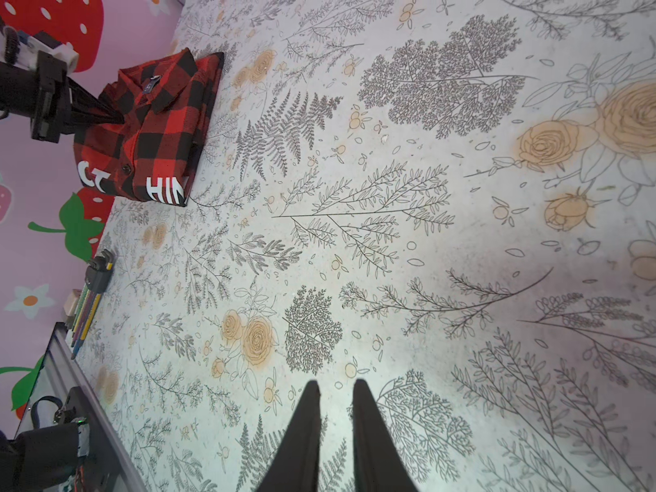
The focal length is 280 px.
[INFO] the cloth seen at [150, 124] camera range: 426mm
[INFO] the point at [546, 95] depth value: 158mm
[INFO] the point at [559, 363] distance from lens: 131mm
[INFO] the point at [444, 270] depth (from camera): 171mm
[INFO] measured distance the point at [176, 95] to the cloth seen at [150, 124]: 60mm
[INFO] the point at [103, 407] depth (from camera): 395mm
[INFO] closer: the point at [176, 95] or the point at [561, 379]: The point at [561, 379]
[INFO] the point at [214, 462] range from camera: 250mm
